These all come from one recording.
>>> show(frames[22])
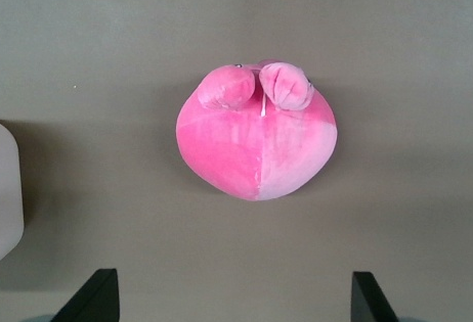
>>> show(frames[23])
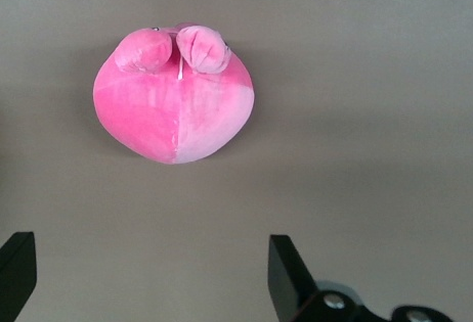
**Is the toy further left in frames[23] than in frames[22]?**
yes

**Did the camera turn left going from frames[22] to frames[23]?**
no

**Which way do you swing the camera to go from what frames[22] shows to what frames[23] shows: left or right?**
right

